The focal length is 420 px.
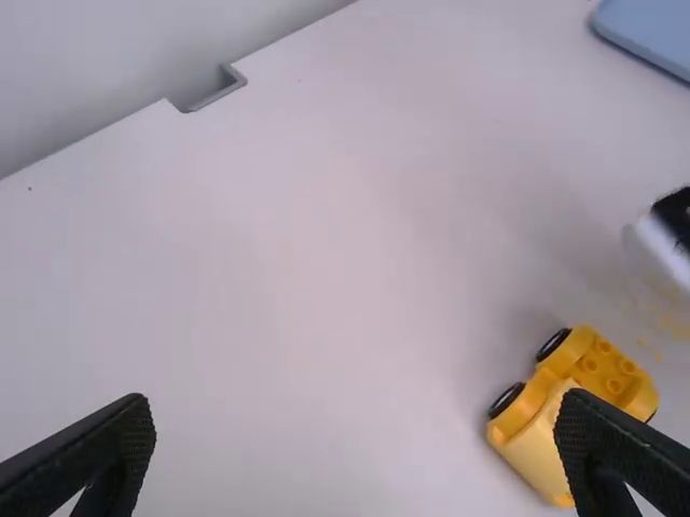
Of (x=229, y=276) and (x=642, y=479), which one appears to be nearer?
(x=642, y=479)

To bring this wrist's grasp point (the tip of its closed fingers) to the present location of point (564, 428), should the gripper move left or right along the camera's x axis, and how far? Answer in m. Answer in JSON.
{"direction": "right", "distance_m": 0.046}

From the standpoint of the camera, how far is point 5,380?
236 millimetres

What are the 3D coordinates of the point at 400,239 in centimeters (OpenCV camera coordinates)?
(3.3, -1.6, 29.9)

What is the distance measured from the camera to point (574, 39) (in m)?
0.432

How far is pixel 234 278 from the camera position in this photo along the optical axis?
277mm

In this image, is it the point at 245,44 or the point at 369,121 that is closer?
the point at 369,121

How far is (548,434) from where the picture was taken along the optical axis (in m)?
0.204

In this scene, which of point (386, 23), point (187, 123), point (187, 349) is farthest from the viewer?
point (386, 23)

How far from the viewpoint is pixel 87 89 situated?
0.329 metres

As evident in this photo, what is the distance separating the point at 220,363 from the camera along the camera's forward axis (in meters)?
0.249

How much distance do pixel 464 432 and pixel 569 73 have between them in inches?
14.06

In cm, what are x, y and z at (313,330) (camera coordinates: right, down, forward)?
(-2.6, 4.2, 26.3)

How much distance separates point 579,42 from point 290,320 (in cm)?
41.5

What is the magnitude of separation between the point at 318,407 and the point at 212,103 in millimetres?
266

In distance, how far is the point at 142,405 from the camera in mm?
90

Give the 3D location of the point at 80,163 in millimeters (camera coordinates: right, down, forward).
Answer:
(-207, -75, 315)

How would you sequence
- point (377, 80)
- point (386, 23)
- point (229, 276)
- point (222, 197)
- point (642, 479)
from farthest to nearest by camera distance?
point (386, 23)
point (377, 80)
point (222, 197)
point (229, 276)
point (642, 479)

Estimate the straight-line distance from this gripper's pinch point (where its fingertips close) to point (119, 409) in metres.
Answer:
0.049

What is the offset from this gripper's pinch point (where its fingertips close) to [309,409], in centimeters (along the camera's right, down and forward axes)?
(-2.6, 5.0, 14.5)

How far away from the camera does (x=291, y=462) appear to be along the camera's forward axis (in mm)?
226

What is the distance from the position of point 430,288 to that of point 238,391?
13.7cm

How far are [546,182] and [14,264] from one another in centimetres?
38.6

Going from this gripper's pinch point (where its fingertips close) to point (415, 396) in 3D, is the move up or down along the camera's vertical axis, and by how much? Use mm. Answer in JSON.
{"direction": "down", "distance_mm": 45}

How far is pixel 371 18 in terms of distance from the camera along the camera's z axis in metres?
0.428

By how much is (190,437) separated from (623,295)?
0.292 meters

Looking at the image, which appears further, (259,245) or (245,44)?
(245,44)
